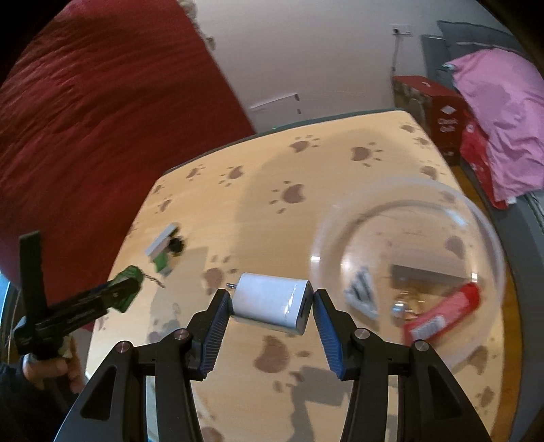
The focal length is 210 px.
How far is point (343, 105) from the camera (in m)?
1.318
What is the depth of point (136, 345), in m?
0.283
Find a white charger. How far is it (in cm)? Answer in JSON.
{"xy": [272, 303], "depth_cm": 10.9}
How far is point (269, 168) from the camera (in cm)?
38.7
